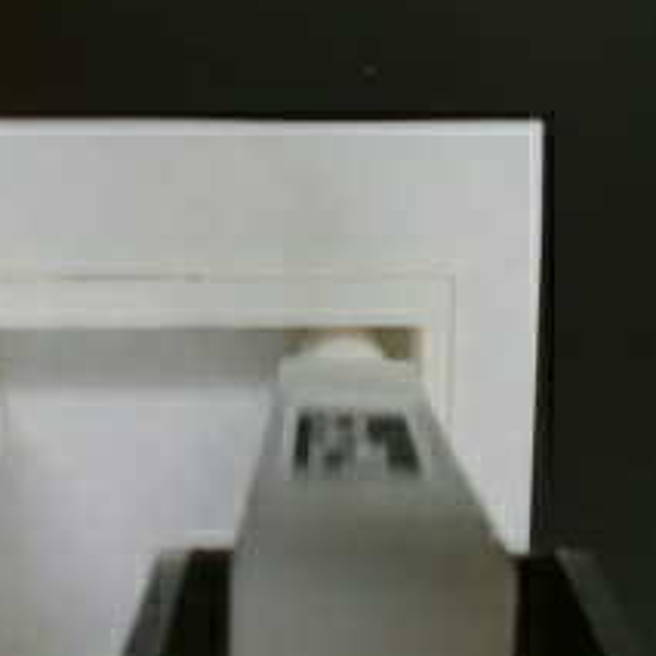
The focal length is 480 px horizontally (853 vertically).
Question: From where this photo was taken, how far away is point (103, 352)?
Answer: 146 millimetres

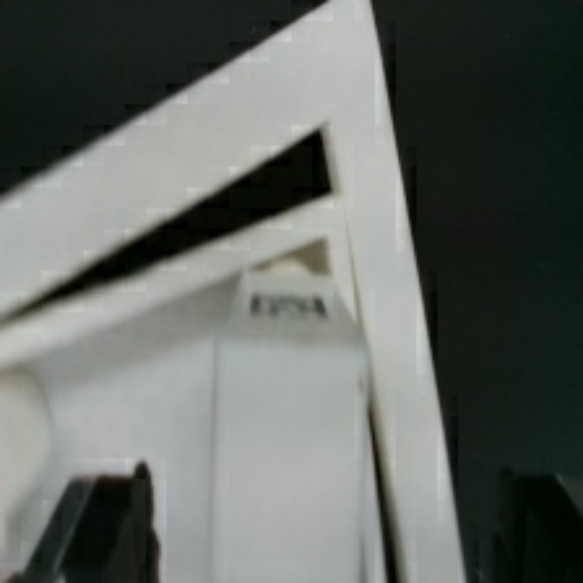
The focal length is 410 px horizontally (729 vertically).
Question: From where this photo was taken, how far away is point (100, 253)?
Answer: 140 millimetres

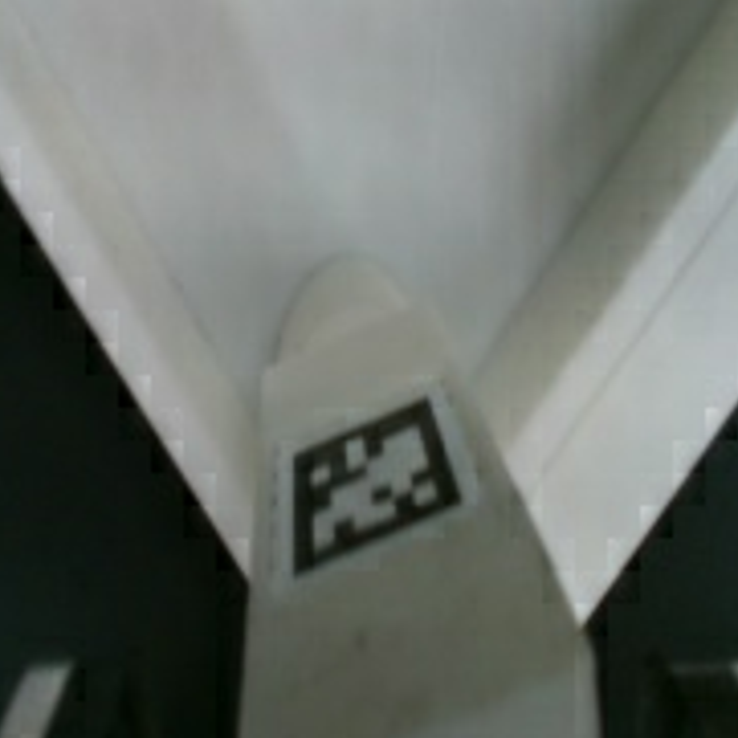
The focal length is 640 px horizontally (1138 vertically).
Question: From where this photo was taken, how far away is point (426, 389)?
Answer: 94 millimetres

